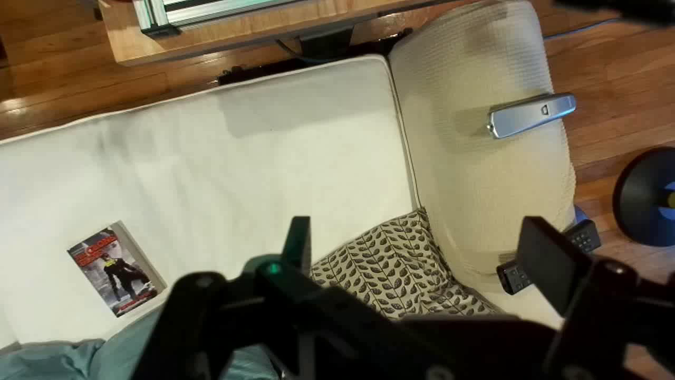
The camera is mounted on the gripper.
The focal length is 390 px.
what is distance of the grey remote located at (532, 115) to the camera ~61.3 cm
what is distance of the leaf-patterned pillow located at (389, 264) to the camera ~76.0 cm
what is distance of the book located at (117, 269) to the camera ~80.0 cm
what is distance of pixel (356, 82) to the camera ~80.4 cm
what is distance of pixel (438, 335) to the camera ~9.1 cm
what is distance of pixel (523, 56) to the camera ~62.8 cm
